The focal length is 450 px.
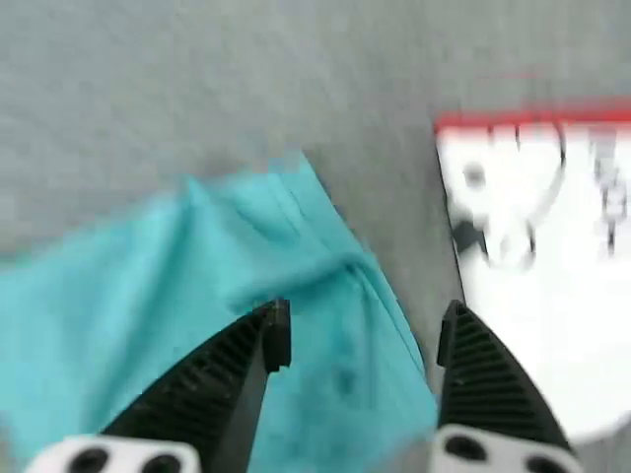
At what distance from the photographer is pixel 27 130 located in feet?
0.67

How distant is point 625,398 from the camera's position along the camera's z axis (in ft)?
0.75

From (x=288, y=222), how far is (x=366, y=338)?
0.07 meters

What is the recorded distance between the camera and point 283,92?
24.2cm

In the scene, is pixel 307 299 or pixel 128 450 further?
pixel 307 299

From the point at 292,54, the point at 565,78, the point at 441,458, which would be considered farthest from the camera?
the point at 565,78

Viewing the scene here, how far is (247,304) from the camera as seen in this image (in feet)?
0.71

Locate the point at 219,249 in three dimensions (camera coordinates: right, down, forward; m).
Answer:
(-0.041, 0.008, 0.216)

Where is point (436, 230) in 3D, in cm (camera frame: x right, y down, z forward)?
(7.6, -0.1, 26.0)

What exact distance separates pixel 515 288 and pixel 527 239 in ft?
0.09

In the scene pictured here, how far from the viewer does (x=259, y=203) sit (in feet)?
0.74

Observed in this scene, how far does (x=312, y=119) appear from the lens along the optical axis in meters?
0.25

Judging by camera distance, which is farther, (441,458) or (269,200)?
(269,200)

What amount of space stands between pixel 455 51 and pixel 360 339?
7.25 inches

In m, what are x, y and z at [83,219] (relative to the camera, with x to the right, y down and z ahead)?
(-0.102, -0.006, 0.208)

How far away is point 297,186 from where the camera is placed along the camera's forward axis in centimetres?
23.4

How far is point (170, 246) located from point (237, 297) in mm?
40

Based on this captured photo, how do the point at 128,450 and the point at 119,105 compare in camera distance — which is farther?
the point at 119,105

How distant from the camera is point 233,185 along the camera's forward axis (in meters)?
0.23

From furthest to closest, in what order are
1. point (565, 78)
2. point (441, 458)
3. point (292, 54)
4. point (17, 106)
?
point (565, 78) > point (292, 54) > point (17, 106) > point (441, 458)

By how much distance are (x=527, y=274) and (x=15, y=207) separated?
247 mm

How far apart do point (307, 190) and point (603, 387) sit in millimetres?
182

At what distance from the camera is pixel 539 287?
231 mm
